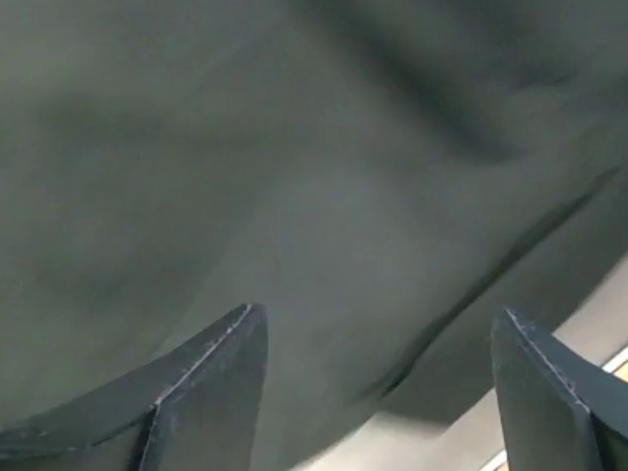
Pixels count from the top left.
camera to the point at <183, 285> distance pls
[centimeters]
30.2

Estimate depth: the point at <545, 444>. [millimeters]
94

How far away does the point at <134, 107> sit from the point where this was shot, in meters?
0.267

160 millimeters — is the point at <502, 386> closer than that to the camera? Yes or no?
Yes.

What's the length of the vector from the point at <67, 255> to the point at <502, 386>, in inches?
8.9

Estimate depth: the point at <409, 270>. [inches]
10.7

